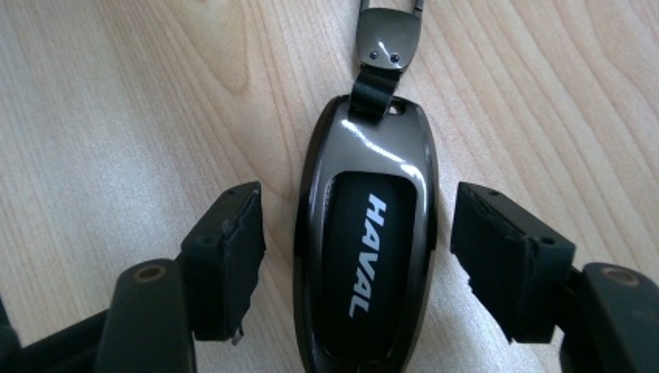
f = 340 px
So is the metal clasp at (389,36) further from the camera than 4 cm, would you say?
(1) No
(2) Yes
2
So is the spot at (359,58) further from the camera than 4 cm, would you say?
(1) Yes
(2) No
1
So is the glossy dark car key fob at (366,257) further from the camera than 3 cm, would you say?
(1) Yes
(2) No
1
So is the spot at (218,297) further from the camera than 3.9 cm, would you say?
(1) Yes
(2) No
1
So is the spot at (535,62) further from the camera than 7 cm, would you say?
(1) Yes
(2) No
1
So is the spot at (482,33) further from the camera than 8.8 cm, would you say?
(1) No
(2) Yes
2
